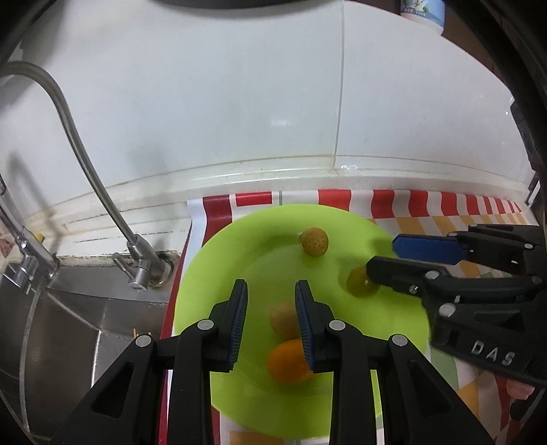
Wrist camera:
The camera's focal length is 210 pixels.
Of the two, point (217, 386) and point (109, 309), the farther is point (109, 309).
When point (189, 69) and point (420, 202) are compared by camera distance, the farther is point (420, 202).
Measured point to point, point (217, 386) and point (189, 69) are two hundred sixty-four millimetres apart.
The picture puts point (235, 208) at a depth of two hundred forty-one millimetres.
